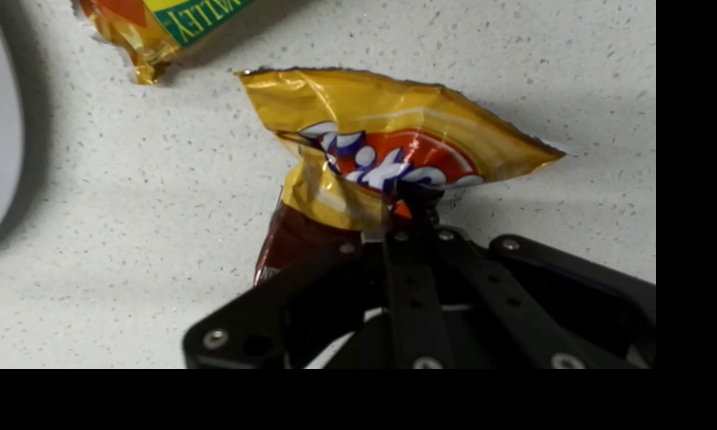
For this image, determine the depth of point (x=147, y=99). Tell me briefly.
Depth: 19.3 centimetres.
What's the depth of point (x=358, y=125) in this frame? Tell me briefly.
Maybe 13.9 centimetres.
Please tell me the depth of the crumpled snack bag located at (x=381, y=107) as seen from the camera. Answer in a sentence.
I'd estimate 13.6 centimetres.
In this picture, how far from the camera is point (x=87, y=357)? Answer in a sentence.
The camera is 28.0 centimetres from point (x=87, y=357).
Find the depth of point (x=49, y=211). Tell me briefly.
22.3 centimetres from the camera.
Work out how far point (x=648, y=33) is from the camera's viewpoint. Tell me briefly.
Close to 17.8 centimetres.
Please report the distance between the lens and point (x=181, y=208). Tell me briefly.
Roughly 22.3 centimetres from the viewpoint.
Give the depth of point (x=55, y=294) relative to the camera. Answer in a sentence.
The depth is 25.2 centimetres.
